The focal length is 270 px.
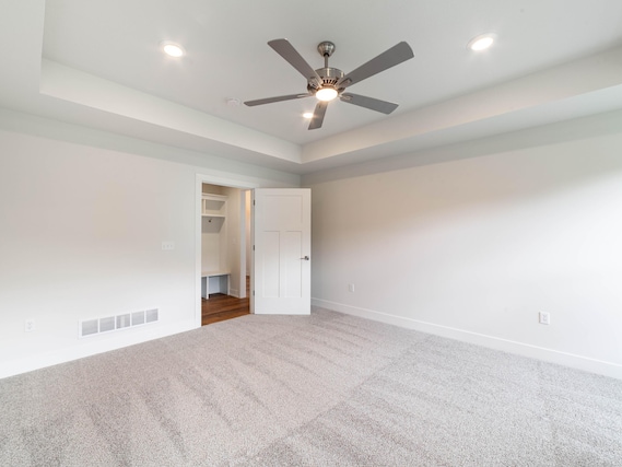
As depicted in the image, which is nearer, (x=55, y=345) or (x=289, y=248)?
(x=55, y=345)

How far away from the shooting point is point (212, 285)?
6.00 metres

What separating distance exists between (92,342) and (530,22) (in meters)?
4.88

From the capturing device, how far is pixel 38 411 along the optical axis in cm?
194

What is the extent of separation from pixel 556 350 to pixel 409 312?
1.56 metres

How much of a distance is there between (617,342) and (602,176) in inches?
63.3

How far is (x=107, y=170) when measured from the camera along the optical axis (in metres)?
3.03

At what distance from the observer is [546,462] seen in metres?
1.66

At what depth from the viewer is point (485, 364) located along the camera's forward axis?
9.44ft

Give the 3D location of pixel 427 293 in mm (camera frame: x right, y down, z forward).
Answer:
(1625, 843, 3800)

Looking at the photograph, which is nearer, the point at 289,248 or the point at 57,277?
the point at 57,277

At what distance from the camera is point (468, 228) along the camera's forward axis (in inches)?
138

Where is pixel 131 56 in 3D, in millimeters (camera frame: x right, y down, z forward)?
(-1491, -1466, 2159)

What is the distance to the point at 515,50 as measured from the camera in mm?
2192

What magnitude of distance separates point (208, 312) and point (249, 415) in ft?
9.57

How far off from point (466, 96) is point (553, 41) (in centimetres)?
81

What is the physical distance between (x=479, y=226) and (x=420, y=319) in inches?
58.6

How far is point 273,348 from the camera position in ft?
10.3

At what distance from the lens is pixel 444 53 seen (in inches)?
87.1

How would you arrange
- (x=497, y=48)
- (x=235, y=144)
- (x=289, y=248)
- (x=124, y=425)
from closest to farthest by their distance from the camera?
1. (x=124, y=425)
2. (x=497, y=48)
3. (x=235, y=144)
4. (x=289, y=248)

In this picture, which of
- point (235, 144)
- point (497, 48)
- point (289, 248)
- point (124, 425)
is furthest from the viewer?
point (289, 248)

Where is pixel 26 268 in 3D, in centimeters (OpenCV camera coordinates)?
(-281, 35, 253)

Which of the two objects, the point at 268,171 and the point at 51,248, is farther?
the point at 268,171
